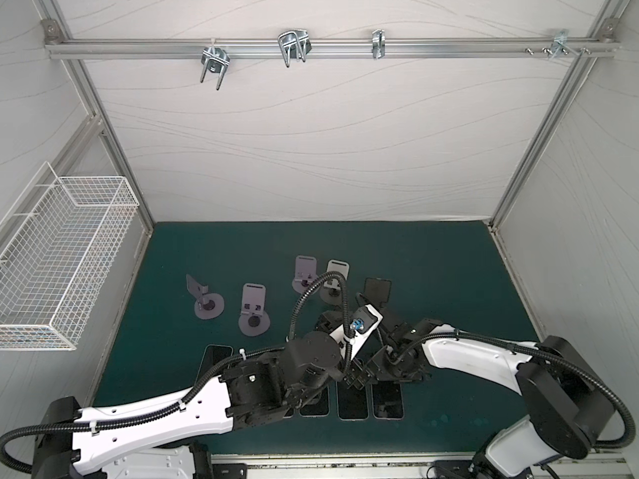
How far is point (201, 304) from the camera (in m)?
1.003
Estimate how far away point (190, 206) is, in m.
1.221
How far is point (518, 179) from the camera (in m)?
1.121
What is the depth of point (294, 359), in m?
0.470
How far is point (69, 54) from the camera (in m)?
0.807
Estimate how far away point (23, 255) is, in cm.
67.9
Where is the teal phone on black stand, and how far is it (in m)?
(351, 408), 0.850 m
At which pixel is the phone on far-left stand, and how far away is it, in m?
(320, 408), 0.842 m
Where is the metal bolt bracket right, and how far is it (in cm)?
(560, 42), 78.2 cm
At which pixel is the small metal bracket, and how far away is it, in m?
(378, 46), 0.800 m
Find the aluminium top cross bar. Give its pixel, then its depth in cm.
(540, 47), 81.6 cm
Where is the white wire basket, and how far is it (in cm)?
(42, 280), 69.8 cm
